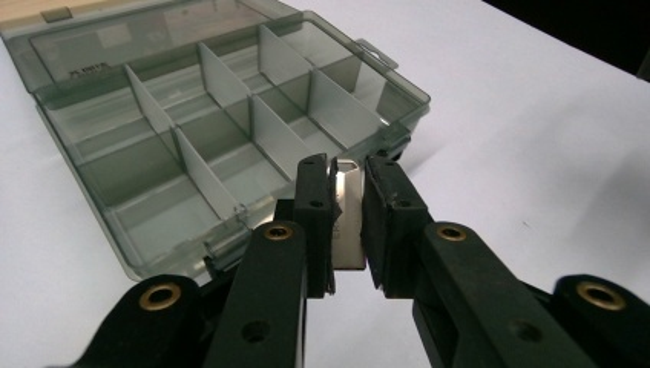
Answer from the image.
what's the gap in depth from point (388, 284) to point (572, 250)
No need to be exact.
5 inches.
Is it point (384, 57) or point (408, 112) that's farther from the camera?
Point (384, 57).
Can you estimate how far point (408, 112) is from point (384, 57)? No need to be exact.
3 inches.
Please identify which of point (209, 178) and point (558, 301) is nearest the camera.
Point (558, 301).
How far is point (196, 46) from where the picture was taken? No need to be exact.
9 inches.
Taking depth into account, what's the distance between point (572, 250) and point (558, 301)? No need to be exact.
8 inches.
